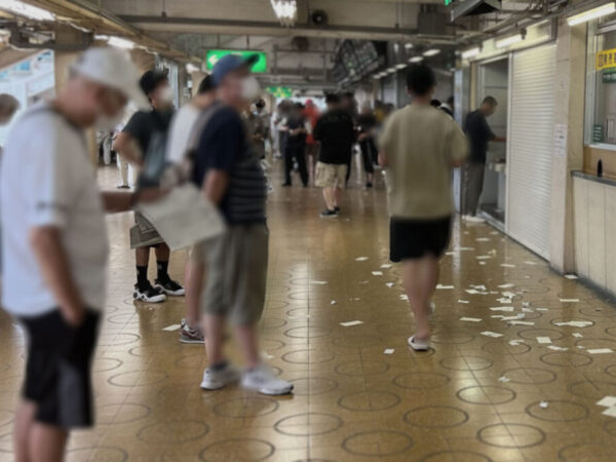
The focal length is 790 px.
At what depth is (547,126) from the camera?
27.9 feet

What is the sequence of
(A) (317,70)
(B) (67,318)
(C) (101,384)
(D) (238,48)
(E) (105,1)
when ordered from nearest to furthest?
(B) (67,318)
(C) (101,384)
(E) (105,1)
(D) (238,48)
(A) (317,70)

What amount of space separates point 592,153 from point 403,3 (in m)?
6.22

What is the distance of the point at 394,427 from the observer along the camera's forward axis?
3940 mm

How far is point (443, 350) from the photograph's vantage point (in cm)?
523

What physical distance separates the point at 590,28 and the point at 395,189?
3815 mm

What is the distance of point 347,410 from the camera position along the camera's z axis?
418 centimetres

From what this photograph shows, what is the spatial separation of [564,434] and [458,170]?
27.7ft

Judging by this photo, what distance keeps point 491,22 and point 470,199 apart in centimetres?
264

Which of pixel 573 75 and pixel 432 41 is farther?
pixel 432 41

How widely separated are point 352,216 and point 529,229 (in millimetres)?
3334

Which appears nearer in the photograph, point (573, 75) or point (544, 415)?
point (544, 415)

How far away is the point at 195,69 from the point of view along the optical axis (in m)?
20.1

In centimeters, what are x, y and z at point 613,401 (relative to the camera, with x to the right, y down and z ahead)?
(163, 91, 426)

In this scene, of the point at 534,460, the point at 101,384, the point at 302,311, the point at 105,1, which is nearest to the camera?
the point at 534,460

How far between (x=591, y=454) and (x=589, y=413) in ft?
1.71

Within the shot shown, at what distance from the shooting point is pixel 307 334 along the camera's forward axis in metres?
5.62

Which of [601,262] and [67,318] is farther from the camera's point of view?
[601,262]

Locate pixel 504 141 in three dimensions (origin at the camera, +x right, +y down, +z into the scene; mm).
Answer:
(2969, -1358, 12022)

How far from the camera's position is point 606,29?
6.94 meters

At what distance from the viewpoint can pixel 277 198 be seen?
1437 cm

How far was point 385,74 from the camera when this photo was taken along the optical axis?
68.3ft

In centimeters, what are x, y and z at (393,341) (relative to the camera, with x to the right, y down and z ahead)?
(59, 76, 543)
